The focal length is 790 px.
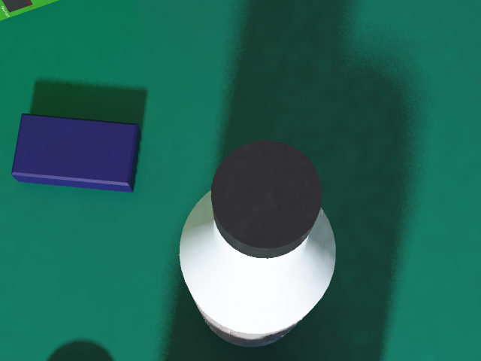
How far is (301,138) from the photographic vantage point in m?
0.46

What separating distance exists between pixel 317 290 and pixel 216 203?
0.305 feet

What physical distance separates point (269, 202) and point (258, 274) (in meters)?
0.05

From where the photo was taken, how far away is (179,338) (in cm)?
42.9

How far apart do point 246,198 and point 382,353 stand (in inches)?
9.66

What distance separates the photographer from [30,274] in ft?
1.44

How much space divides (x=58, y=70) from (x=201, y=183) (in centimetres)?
11.0

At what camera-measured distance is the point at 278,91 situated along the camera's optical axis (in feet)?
1.53

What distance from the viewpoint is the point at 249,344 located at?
405 mm

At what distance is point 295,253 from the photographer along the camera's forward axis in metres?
0.24

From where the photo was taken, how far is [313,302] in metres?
0.29

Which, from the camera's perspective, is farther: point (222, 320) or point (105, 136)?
point (105, 136)

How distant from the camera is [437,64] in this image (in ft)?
1.54

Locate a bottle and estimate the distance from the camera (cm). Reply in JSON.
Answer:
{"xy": [258, 244], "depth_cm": 20.9}

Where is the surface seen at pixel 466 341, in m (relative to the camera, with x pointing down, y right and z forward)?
(0.087, 0.123, 0.430)

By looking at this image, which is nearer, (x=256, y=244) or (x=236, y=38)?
(x=256, y=244)

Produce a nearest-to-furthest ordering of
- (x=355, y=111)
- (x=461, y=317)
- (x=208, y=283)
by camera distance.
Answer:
(x=208, y=283), (x=461, y=317), (x=355, y=111)

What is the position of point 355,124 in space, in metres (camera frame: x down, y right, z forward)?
(-0.033, 0.067, 0.461)
